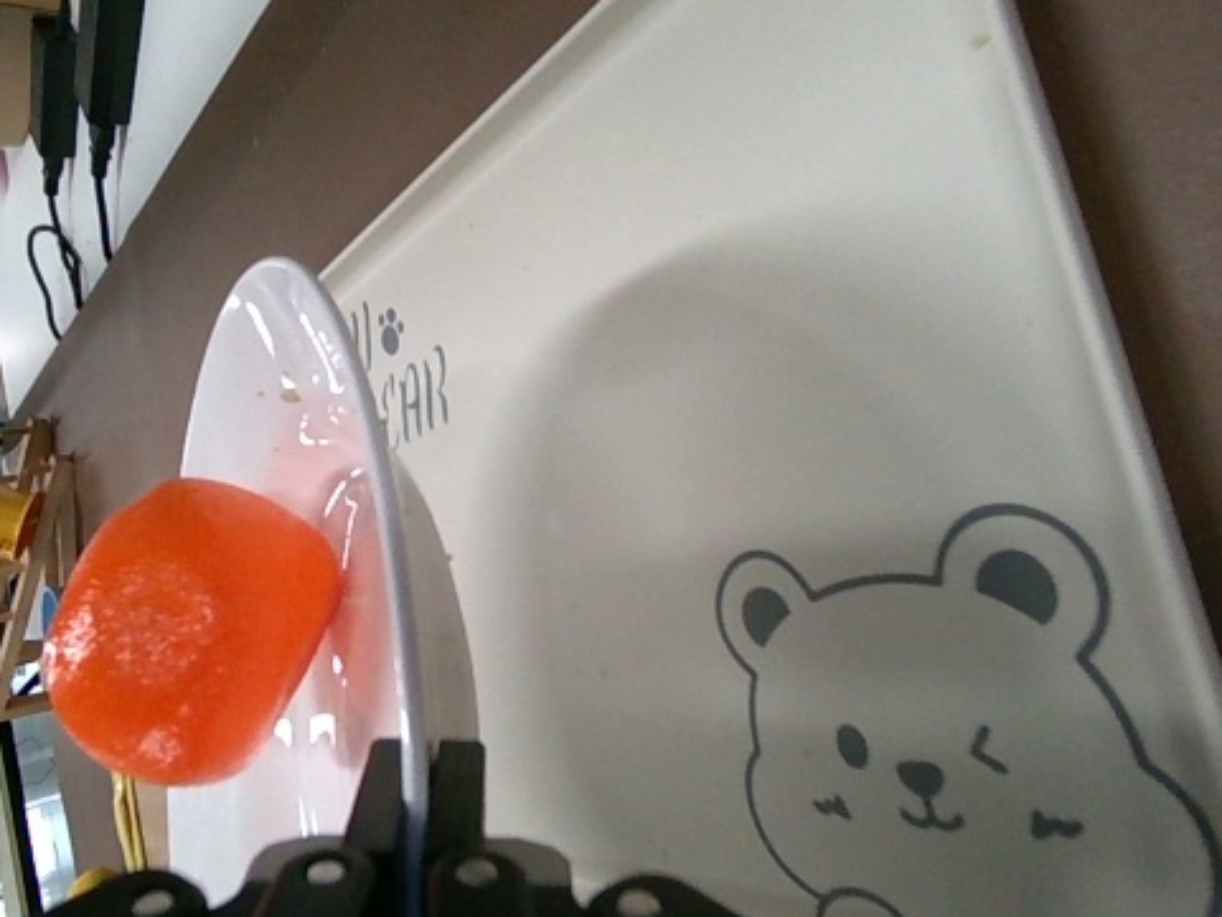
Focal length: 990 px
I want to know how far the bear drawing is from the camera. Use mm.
219mm.
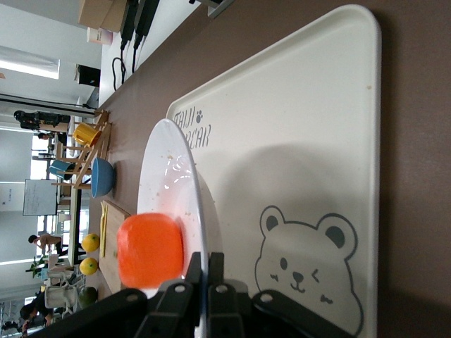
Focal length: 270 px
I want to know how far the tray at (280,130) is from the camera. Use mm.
260mm.
